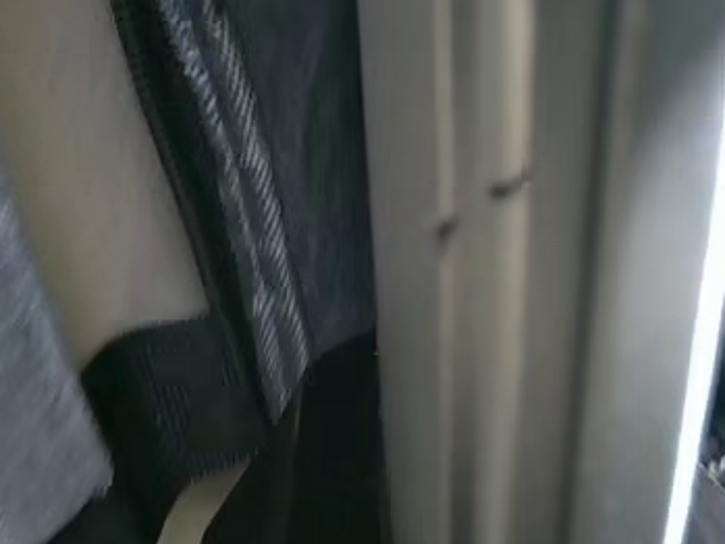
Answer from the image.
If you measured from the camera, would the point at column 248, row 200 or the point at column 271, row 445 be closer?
point at column 271, row 445
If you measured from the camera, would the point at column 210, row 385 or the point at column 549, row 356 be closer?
point at column 549, row 356
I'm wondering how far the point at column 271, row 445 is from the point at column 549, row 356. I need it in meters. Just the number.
0.028
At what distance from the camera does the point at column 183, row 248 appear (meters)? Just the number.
0.098
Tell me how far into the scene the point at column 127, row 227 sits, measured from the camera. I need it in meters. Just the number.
0.092
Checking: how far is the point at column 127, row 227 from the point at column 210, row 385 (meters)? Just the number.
0.022
